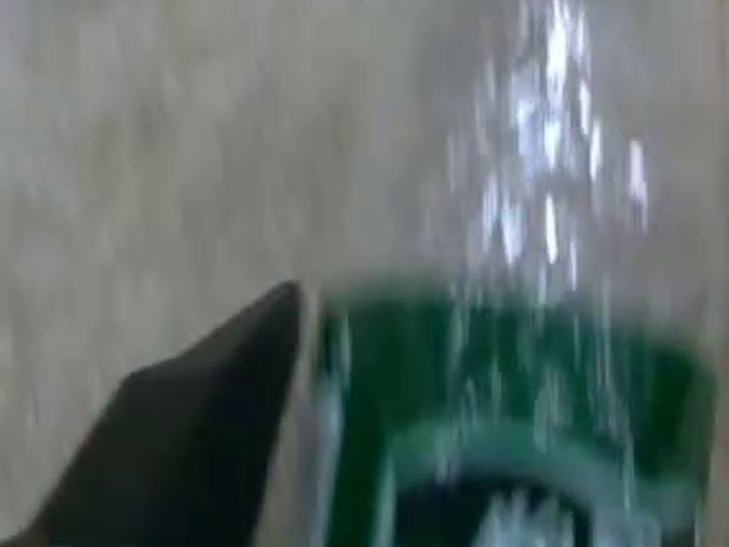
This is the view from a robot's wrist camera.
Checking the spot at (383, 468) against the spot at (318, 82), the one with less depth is the spot at (383, 468).
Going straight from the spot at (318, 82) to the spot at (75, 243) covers 4.8 cm.
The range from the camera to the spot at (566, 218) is 10.3 cm.
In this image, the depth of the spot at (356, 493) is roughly 10.2 cm.
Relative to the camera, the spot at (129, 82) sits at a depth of 16.4 cm.
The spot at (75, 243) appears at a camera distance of 16.1 cm.
